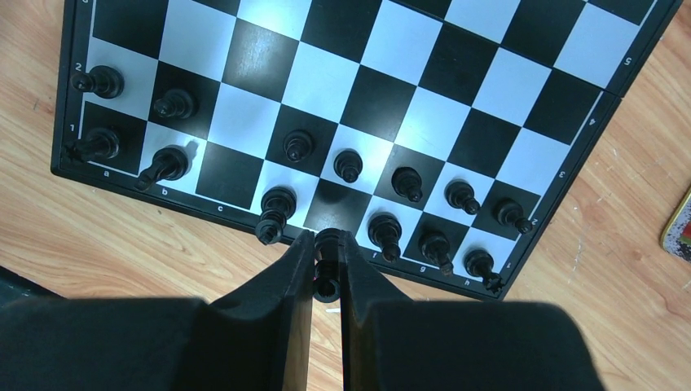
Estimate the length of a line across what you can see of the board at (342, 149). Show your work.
Real size: about 29.3 cm
Endpoints: (53, 149), (590, 149)
Size in pixels = 590 - 53 = 537 px
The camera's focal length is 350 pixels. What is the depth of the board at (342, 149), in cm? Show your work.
Distance from the camera = focal length * real size / size in pixels = 350 * 29.3 / 537 = 19.1 cm
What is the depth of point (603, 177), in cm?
21.9
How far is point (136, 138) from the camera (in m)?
0.184
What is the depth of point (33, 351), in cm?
3.1
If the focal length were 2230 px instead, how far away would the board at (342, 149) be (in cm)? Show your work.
Distance from the camera = focal length * real size / size in pixels = 2230 * 29.3 / 537 = 121.7 cm
